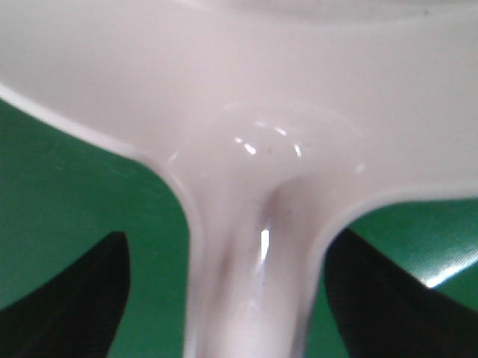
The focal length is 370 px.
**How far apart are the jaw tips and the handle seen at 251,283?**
0.014 meters

